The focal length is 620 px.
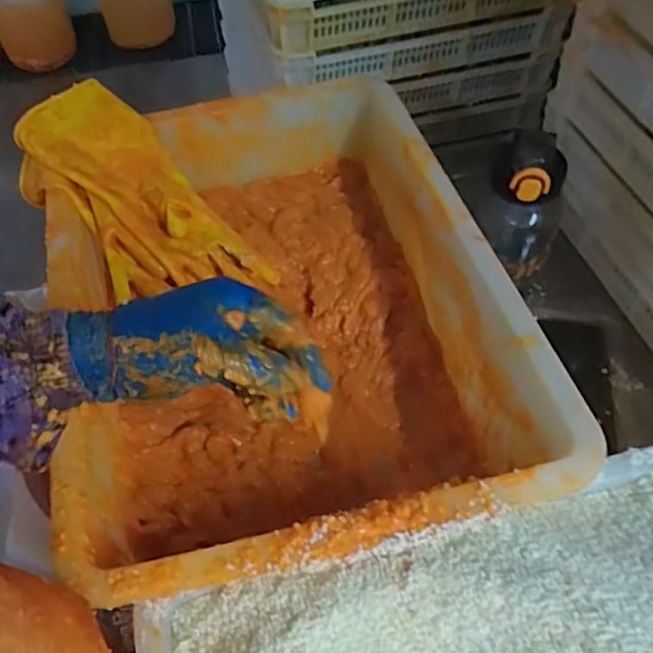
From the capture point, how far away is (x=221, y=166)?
0.813 metres

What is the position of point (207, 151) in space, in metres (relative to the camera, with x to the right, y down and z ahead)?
(-0.155, -0.226, 0.793)

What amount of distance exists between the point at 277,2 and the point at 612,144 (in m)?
0.445

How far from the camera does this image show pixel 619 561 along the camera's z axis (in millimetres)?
416

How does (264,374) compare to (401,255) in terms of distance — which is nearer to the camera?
(264,374)

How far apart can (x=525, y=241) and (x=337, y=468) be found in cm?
33.2

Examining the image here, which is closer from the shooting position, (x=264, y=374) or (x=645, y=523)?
(x=264, y=374)

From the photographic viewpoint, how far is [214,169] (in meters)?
0.812

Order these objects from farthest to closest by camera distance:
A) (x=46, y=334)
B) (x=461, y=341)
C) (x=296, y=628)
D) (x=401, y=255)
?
(x=401, y=255) > (x=461, y=341) > (x=296, y=628) > (x=46, y=334)

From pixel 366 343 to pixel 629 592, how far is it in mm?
352

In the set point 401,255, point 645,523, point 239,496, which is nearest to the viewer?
point 645,523

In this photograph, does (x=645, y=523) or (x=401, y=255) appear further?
(x=401, y=255)

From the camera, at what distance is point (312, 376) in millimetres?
393

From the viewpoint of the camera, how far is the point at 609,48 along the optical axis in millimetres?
701

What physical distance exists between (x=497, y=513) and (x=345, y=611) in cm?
12.2

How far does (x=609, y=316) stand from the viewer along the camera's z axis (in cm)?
74.1

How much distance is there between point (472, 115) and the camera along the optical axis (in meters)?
1.039

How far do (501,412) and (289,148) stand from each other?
45.2 cm

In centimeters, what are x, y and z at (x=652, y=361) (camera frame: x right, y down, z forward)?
(35.7, 4.0, 72.2)

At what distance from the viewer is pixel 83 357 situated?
34.2 centimetres

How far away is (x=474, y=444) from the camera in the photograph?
623 millimetres

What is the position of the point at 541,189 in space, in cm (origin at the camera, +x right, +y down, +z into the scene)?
(21.0, -13.5, 63.9)

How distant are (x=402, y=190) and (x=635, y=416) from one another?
0.339 metres
